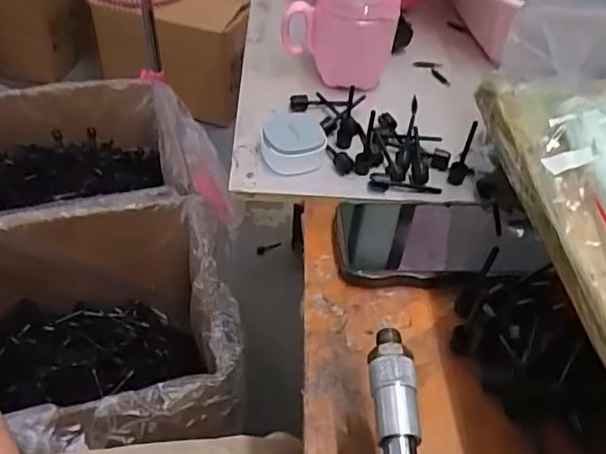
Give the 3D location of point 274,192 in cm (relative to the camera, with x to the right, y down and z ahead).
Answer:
(-2.4, -2.9, 47.9)

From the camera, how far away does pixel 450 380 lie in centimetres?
36.7

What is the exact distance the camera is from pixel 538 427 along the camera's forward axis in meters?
0.344

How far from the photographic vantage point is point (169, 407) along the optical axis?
617 mm

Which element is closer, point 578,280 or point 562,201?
point 578,280

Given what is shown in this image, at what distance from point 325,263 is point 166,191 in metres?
0.470

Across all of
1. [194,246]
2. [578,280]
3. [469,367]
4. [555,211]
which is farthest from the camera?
[194,246]

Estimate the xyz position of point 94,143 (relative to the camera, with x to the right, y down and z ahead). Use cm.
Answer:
(-39.3, -15.9, 108.0)

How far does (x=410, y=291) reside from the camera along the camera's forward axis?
410 millimetres

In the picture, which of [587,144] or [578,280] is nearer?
[578,280]

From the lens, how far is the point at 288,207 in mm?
1419

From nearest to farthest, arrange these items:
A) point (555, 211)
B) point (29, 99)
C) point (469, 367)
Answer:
1. point (555, 211)
2. point (469, 367)
3. point (29, 99)

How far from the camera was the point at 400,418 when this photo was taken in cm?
27.1

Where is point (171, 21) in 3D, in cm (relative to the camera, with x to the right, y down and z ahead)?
(-31.7, -49.6, 137.5)

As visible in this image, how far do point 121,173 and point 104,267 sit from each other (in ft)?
0.879

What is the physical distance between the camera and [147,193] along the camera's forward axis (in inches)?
32.90

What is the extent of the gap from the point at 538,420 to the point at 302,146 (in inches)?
10.57

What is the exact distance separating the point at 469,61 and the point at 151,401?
521mm

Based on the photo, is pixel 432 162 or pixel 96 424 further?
pixel 96 424

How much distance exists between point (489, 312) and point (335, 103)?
26.9 cm

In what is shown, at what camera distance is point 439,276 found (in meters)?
0.413

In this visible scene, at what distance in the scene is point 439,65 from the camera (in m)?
0.624

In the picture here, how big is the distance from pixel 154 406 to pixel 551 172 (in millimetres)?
484
